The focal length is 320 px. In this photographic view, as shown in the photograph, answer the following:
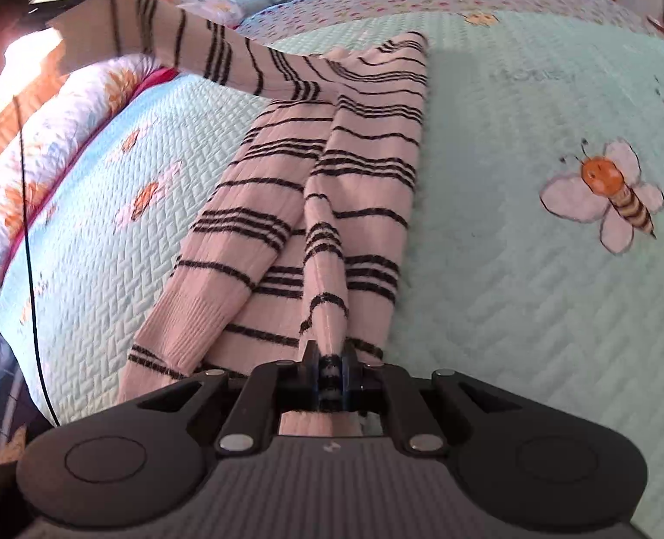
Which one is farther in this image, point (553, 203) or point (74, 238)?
point (74, 238)

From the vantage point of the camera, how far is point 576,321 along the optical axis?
15.5 centimetres

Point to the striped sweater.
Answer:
[297,198]

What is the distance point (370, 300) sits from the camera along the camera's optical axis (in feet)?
0.63

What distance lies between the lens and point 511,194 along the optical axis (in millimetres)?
221

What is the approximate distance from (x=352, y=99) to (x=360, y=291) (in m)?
0.23

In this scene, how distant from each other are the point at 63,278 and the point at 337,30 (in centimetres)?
73.5

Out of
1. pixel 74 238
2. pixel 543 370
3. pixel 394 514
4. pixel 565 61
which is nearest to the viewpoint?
pixel 394 514

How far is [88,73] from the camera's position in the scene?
70.8 centimetres

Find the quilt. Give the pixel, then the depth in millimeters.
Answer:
[504,293], 184 millimeters

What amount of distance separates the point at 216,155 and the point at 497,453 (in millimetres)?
435

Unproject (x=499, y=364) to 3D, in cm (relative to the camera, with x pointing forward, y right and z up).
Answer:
(16.2, 9.6, -5.4)

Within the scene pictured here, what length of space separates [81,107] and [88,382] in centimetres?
96.4

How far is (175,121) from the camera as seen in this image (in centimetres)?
57.8

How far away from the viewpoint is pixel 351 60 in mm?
391

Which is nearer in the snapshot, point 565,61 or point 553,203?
point 553,203

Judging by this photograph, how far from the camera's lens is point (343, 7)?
0.75 meters

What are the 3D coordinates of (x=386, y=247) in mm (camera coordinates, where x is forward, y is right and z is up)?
(209, 36, 15)

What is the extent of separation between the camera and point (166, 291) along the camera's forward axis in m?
0.24
